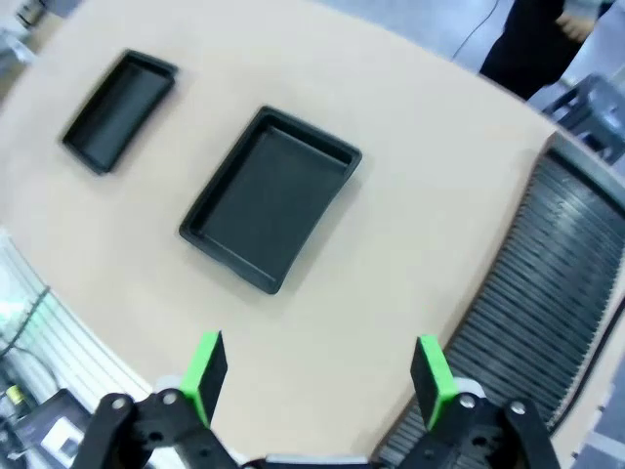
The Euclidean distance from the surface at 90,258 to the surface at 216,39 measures 38 centimeters.
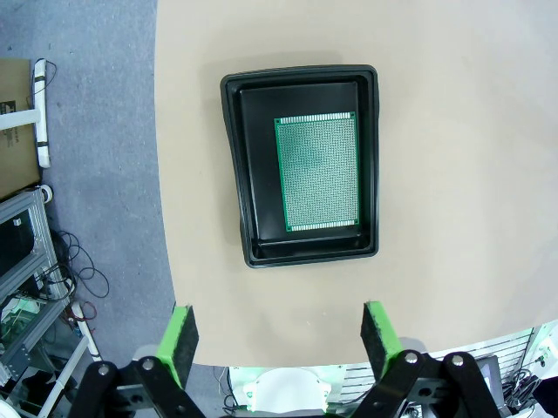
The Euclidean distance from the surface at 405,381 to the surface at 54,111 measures 148 centimeters.
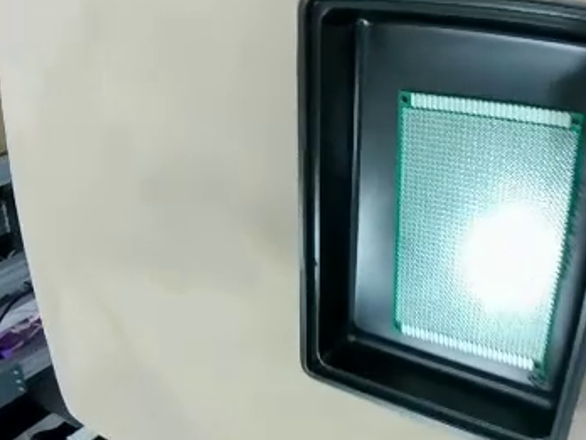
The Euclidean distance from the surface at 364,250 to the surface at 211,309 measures 13 centimeters.
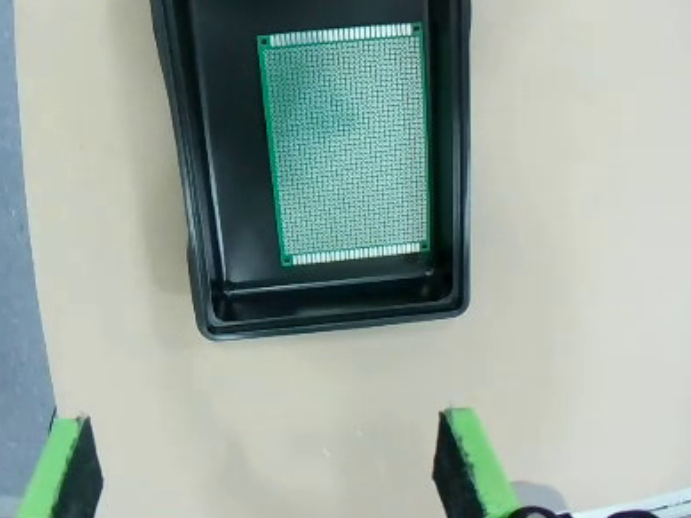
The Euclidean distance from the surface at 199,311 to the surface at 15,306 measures 112 centimeters.
